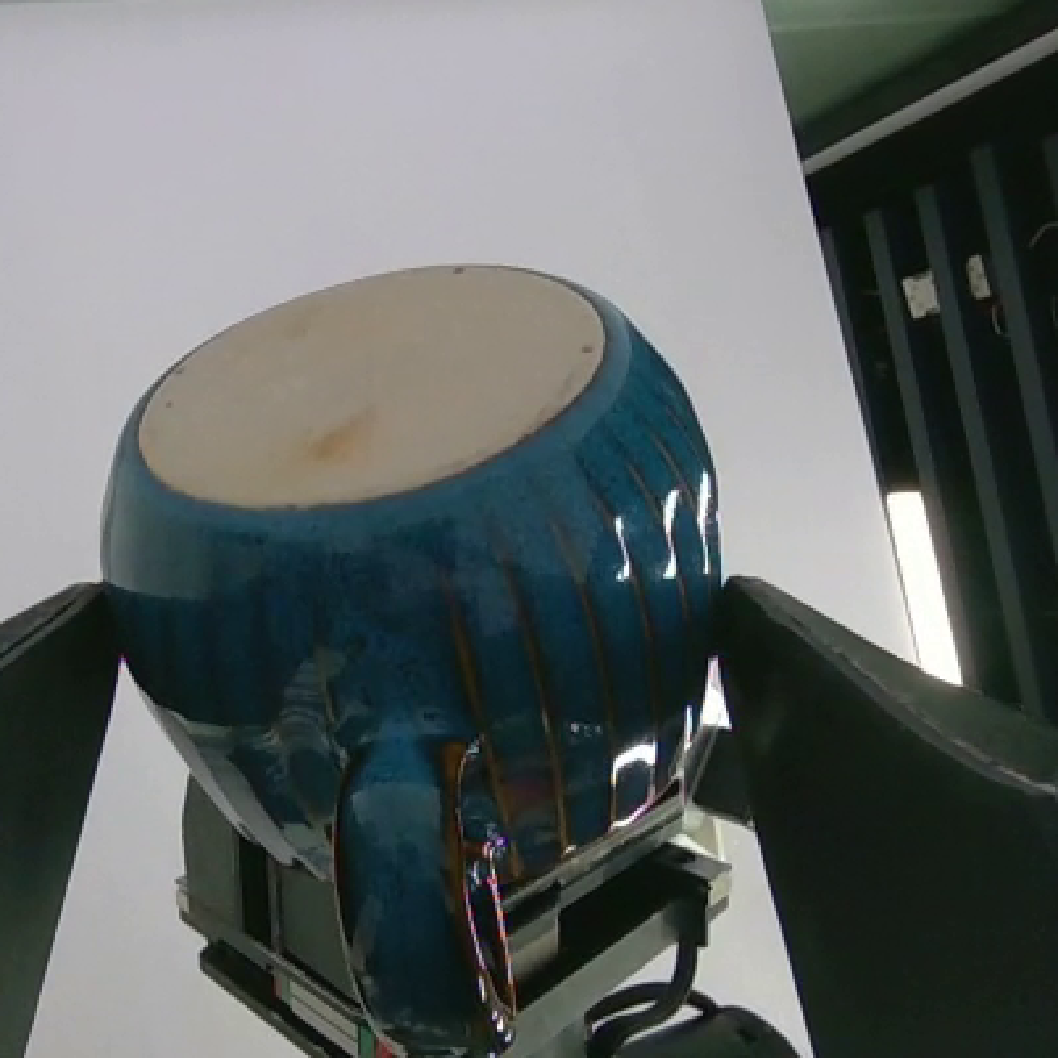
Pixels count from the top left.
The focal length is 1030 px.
Question: Do you know how wide the small dark-blue handled cup near (x=411, y=548) is?
Answer: 7.5 cm

Question: What's the distance from my viewpoint to the small dark-blue handled cup near (x=411, y=548)?
Answer: 10.7 cm

